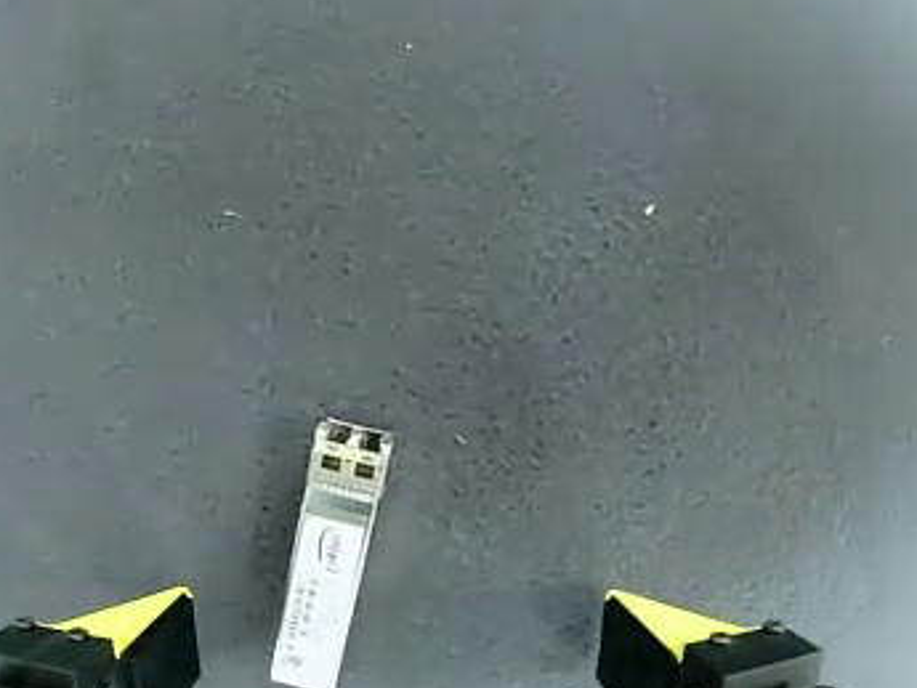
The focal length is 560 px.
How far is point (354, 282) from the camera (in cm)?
11.0
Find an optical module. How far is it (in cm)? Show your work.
Pixel: (328, 599)
Endpoints: (294, 549), (364, 563)
Apparent size = √((364 - 294)² + (563 - 549)²) = 71 px
Real size ≈ 1.4 cm
Distance from the camera = focal length × real size / apparent size = 560 × 1.4 / 71 = 11.0 cm
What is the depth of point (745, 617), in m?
0.110
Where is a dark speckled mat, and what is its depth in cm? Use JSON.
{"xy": [373, 144], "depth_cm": 10.8}
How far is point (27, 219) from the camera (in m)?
0.110
